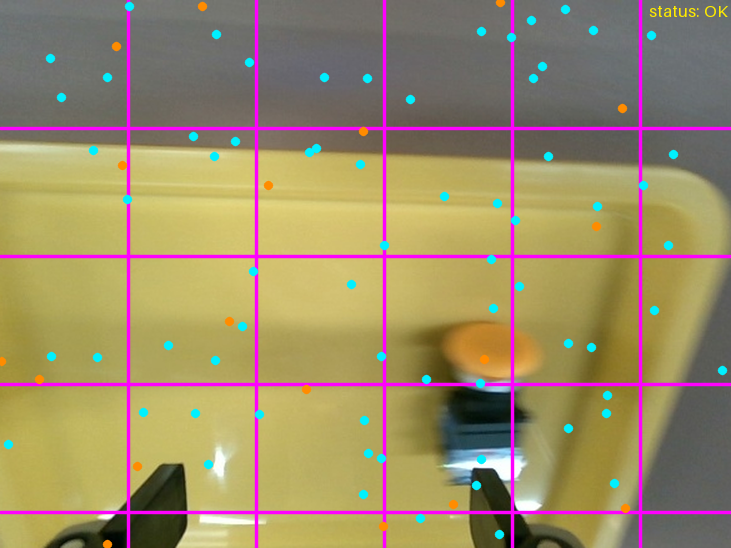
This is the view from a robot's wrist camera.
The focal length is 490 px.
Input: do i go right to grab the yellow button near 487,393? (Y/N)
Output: Y
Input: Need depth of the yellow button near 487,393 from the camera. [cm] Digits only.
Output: 22.2
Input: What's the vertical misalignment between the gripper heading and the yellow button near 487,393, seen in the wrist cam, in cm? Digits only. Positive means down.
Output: -1.0
